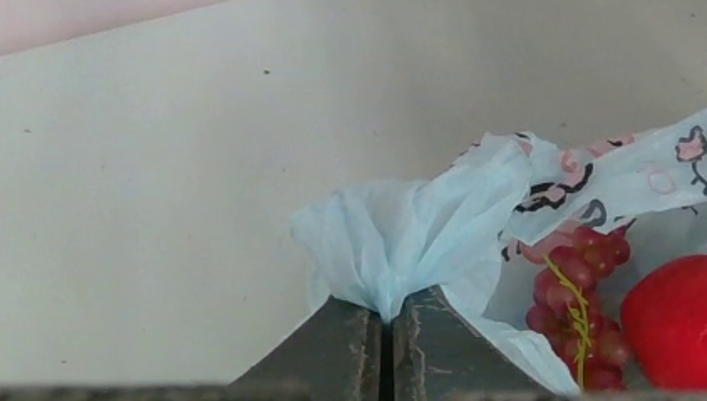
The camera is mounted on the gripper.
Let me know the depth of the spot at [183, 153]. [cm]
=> 58.4cm
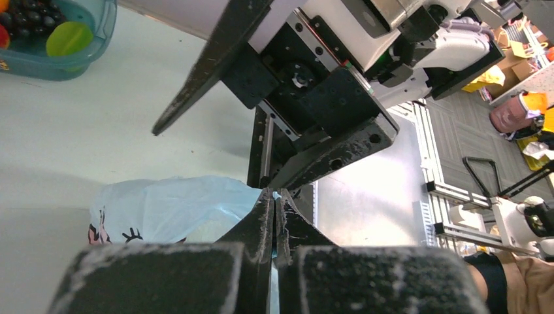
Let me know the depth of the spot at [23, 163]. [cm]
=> 41.0cm
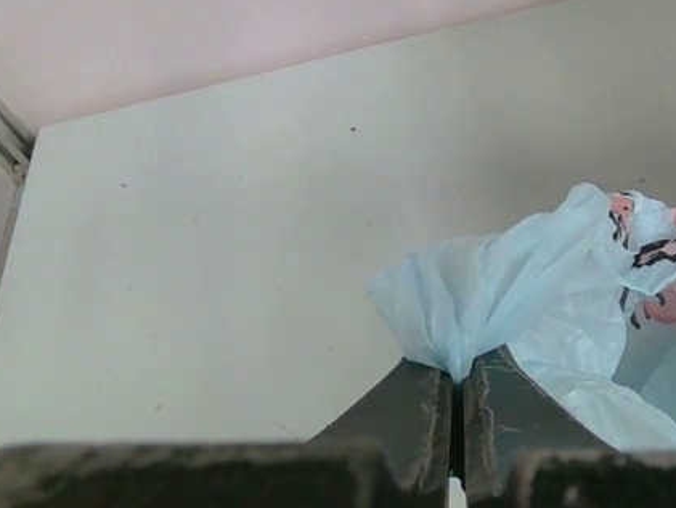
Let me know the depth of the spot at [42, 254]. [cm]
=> 63.3cm
